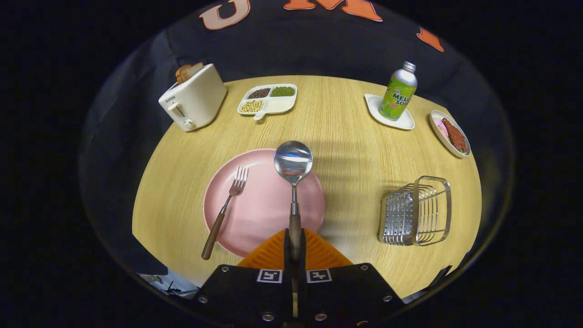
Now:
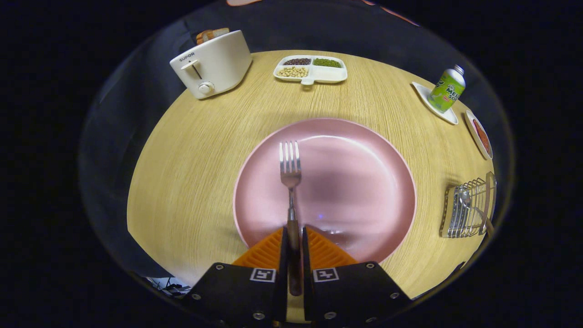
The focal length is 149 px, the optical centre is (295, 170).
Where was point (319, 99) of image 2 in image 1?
[268, 129]
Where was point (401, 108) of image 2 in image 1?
[342, 126]
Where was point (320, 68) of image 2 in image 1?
[274, 99]
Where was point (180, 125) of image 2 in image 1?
[173, 153]
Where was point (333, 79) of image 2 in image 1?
[281, 109]
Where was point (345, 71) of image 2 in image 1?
[294, 99]
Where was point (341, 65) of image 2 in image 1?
[294, 93]
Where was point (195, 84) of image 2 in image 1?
[180, 120]
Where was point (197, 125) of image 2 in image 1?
[185, 153]
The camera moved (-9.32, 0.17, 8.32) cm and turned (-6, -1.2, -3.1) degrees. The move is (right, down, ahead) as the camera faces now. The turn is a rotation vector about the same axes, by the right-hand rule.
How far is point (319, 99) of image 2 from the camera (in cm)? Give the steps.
Match in image 1: (268, 129)
Lens distortion: too large to triangulate
Depth ~ 23.6 cm
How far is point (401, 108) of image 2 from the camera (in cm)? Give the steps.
Match in image 1: (342, 126)
Lens distortion: too large to triangulate
Depth ~ 21.9 cm
